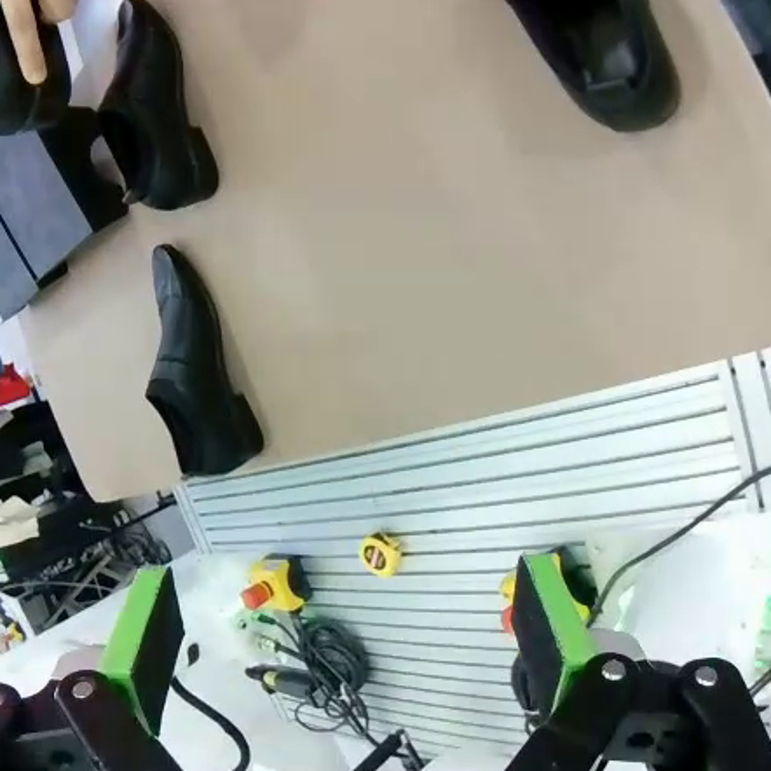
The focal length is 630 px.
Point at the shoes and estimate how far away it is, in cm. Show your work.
Location: (199, 374)
Opposite edges: (151, 272), (225, 474)
Size in the image = sqrt((225 - 151)^2 + (474 - 272)^2) = 215 px
Real size ≈ 25.3 cm
Distance from the camera = focal length * real size / size in the image = 630 * 25.3 / 215 = 74.1 cm
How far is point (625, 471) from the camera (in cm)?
59.2
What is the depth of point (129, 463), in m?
0.986
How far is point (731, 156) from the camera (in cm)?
32.8
